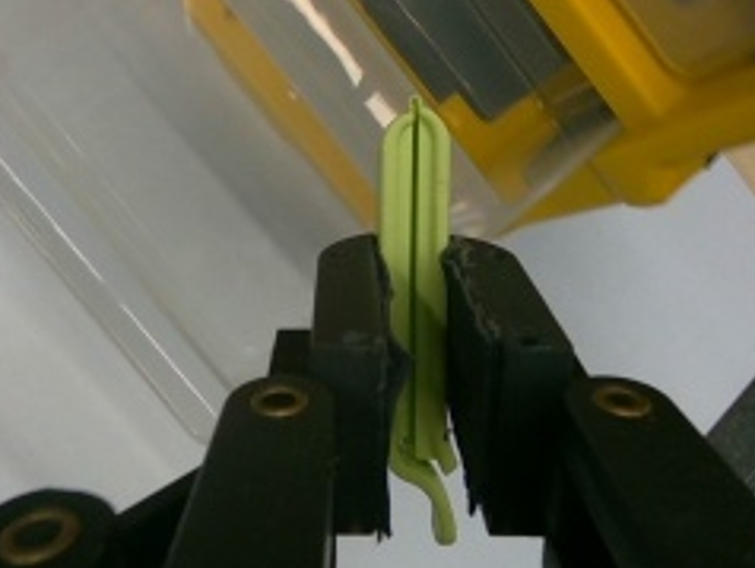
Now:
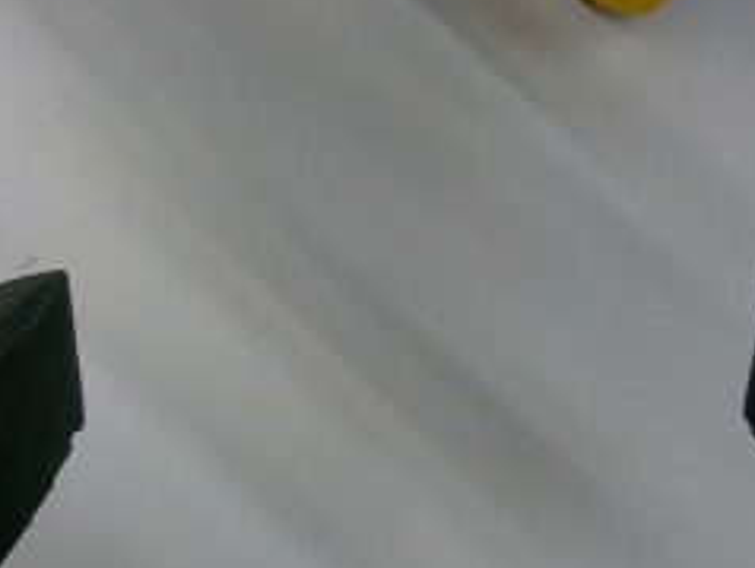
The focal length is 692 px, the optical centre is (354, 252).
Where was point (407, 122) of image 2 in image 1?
[235, 309]
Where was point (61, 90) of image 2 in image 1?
out of view
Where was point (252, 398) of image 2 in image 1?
[105, 492]
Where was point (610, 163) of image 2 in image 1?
hidden
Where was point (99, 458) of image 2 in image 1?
out of view
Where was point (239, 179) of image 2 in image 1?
[112, 341]
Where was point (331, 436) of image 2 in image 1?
hidden
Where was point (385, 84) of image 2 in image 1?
[223, 281]
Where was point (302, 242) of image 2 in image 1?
[152, 388]
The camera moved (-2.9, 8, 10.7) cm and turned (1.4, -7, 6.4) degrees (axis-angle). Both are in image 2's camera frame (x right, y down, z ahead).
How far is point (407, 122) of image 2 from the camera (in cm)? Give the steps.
Match in image 1: (235, 309)
Lens distortion: small
Without the rotation = (235, 309) rotated by (-1.4, 7, -6.4) degrees = (328, 333)
Parallax in y = 333 - 122 = 211 px
Pixels from centre = 333 - 252 = 81 px
Depth = (focal length · move down - pixels from centre · move ahead) / parallax = (692 · 8 - 81 · 10.7) / 211 = (5536 - 866.7) / 211 = 4669.3 / 211 = 22.1 cm
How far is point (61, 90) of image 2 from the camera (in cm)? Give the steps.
Match in image 1: out of view, so can't triangulate
Depth ≈ 21.3 cm
